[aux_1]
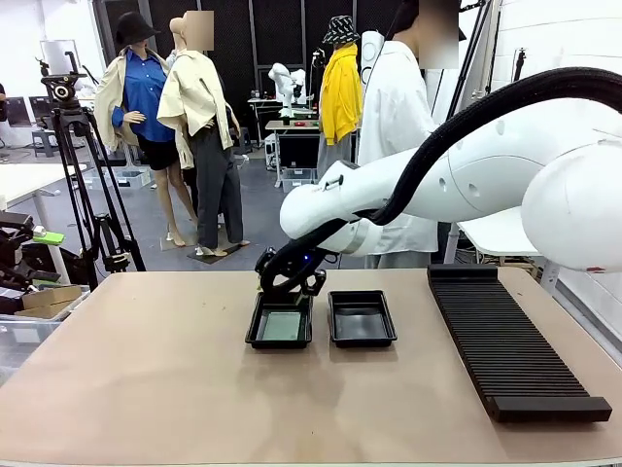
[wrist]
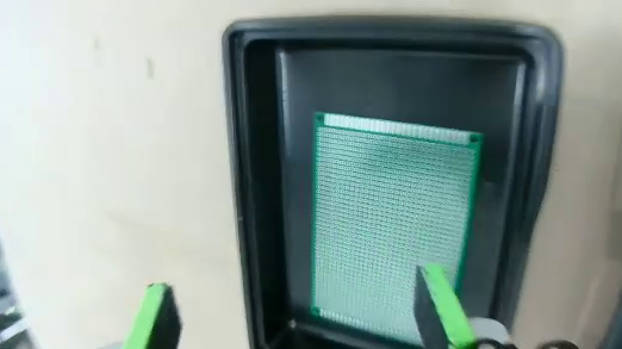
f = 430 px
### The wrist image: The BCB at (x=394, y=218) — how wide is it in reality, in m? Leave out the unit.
0.079

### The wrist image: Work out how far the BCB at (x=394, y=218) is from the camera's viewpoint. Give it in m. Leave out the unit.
0.205

